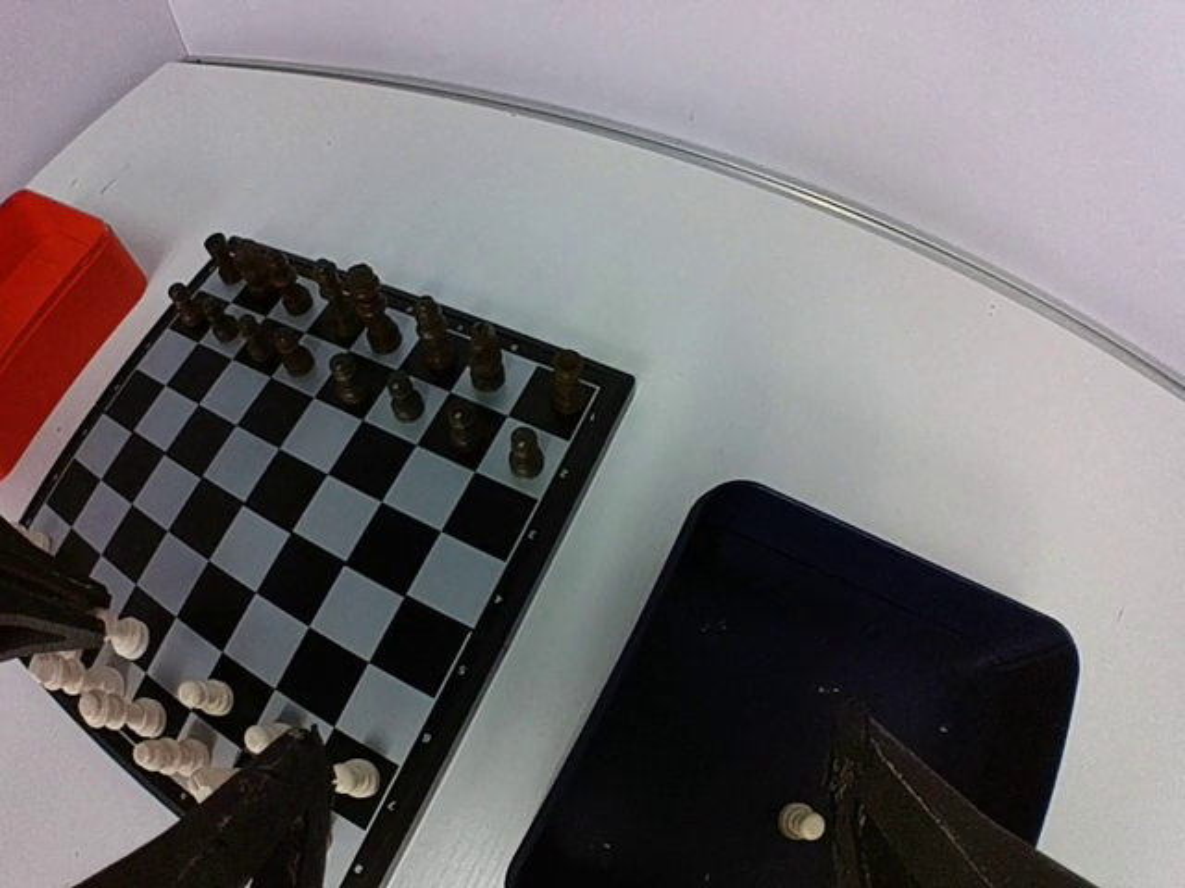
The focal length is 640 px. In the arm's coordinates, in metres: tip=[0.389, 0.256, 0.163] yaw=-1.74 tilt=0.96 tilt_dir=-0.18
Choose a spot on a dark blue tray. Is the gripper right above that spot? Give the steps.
Dark blue tray: pixel (784, 615)
Spot straight below the gripper: (576, 766)
Gap right in the picture ≈ 0.094 m
Gap up in the picture ≈ 0.061 m
Picture right, in the arm's axes = (cos(yaw), sin(yaw)) = (cos(-1.74), sin(-1.74)) = (-0.168, -0.986)
Picture up, in the arm's axes = (-sin(yaw), cos(yaw)) = (0.986, -0.168)
Move = gap right × picture right + gap up × picture up = 0.094 × (-0.168, -0.986) + 0.061 × (0.986, -0.168) = (0.044, -0.103) m
Goal = tip + move = (0.389, 0.256) + (0.044, -0.103) = (0.433, 0.153) m
Distance to move = √(0.044² + (-0.103)²) = 0.112 m
Lined up (within 0.02 m)? 0.112 ≥ 0.02, so no
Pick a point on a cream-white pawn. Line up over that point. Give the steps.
Cream-white pawn: pixel (212, 698)
Spot straight below the gripper: (576, 766)
Gap right in the picture ≈ -0.154 m
Gap up in the picture ≈ 0.017 m
Picture right, in the arm's axes = (cos(yaw), sin(yaw)) = (cos(-1.74), sin(-1.74)) = (-0.168, -0.986)
Picture up, in the arm's axes = (-sin(yaw), cos(yaw)) = (0.986, -0.168)
Move = gap right × picture right + gap up × picture up = -0.154 × (-0.168, -0.986) + 0.017 × (0.986, -0.168) = (0.043, 0.149) m
Goal = tip + move = (0.389, 0.256) + (0.043, 0.149) = (0.432, 0.405) m
Distance to move = √(0.043² + 0.149²) = 0.155 m
Already lined up (within 0.02 m)? 0.155 ≥ 0.02, so no
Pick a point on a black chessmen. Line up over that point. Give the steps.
Black chessmen: pixel (487, 374)
Spot straight below the gripper: (576, 766)
Gap right in the picture ≈ -0.038 m
Gap up in the picture ≈ 0.169 m
Picture right, in the arm's axes = (cos(yaw), sin(yaw)) = (cos(-1.74), sin(-1.74)) = (-0.168, -0.986)
Picture up, in the arm's axes = (-sin(yaw), cos(yaw)) = (0.986, -0.168)
Move = gap right × picture right + gap up × picture up = -0.038 × (-0.168, -0.986) + 0.169 × (0.986, -0.168) = (0.173, 0.009) m
Goal = tip + move = (0.389, 0.256) + (0.173, 0.009) = (0.562, 0.265) m
Distance to move = √(0.173² + 0.009²) = 0.173 m
Already lined up (within 0.02 m)? 0.173 ≥ 0.02, so no
